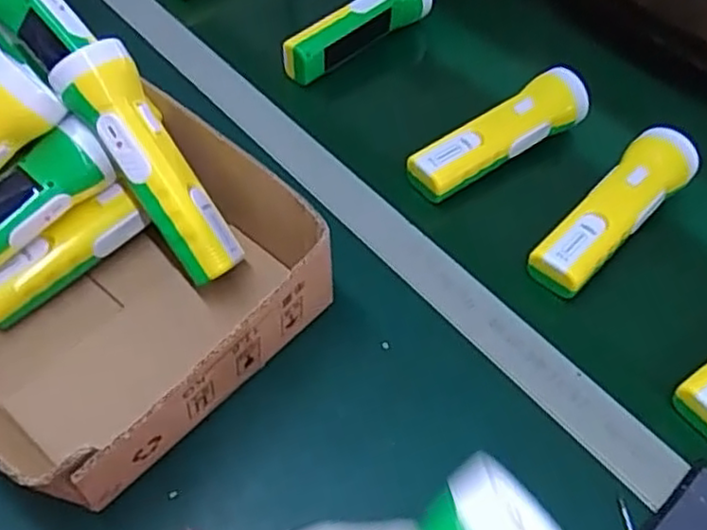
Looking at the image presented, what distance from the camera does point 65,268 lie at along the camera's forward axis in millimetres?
476

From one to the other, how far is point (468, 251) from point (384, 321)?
0.526ft

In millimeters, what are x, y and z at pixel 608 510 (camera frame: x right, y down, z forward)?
(150, 145, 410)

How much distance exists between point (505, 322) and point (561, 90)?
22.8 centimetres

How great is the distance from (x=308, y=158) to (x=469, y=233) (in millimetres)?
157

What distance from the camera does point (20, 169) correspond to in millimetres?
458

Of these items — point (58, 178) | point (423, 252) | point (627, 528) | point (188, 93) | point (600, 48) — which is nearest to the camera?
point (627, 528)

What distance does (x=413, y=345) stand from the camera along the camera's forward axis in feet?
1.58

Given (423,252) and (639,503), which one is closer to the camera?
(639,503)

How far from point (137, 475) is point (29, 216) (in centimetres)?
18.1

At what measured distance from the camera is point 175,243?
46.5 cm

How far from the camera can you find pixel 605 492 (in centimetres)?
41.7

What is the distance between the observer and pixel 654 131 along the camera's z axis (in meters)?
0.57

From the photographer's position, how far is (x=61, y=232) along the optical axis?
18.98 inches

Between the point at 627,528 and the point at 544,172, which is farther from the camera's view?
the point at 544,172

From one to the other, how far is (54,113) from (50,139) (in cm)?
1.8

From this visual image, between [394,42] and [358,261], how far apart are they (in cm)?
31.0

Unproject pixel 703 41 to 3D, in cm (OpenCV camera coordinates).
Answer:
(34.0, -21.7, 67.5)

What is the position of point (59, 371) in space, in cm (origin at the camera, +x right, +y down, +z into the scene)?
(-19.1, 6.9, 45.1)

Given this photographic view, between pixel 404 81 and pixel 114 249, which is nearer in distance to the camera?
pixel 114 249

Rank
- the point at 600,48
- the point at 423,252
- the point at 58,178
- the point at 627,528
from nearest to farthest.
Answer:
the point at 627,528 → the point at 58,178 → the point at 423,252 → the point at 600,48

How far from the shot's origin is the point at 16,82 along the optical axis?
44.6 cm

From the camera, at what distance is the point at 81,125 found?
46.3 cm
